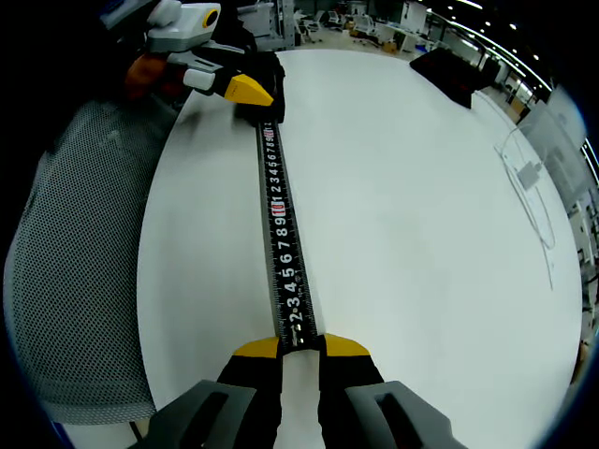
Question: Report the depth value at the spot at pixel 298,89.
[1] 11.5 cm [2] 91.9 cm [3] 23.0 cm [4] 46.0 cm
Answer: 3

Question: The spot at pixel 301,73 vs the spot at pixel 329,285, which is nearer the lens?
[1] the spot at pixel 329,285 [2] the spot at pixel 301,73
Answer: 1

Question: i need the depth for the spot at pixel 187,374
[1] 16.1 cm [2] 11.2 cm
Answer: 2

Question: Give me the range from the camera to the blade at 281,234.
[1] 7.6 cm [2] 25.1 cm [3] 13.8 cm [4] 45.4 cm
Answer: 3

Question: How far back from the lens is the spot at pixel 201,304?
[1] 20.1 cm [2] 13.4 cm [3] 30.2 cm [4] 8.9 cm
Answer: 2

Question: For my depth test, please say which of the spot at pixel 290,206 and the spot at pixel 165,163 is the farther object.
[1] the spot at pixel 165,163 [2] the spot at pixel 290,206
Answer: 1

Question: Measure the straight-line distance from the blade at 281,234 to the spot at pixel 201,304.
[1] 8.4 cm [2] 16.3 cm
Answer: 1

